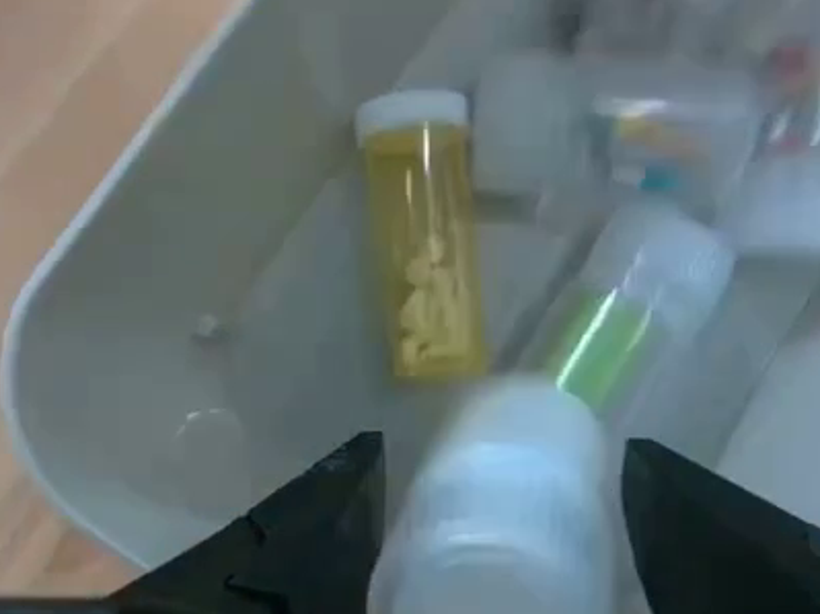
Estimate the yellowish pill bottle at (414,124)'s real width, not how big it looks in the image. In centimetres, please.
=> 2.4 cm
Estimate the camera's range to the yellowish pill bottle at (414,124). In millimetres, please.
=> 160 mm
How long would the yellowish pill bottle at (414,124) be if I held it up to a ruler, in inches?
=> 2.8 in
